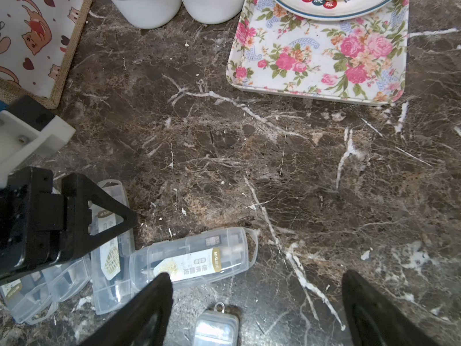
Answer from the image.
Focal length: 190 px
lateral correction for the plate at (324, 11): right
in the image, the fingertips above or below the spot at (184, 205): below
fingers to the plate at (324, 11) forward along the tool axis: 0.261 metres
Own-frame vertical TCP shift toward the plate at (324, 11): up
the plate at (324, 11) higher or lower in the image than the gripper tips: higher
